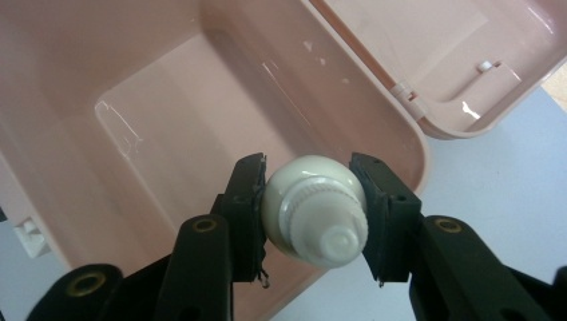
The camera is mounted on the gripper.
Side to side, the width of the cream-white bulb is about three centimetres.
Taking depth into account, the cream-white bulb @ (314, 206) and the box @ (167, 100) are twenty-three centimetres apart.
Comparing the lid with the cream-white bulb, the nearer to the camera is the cream-white bulb.
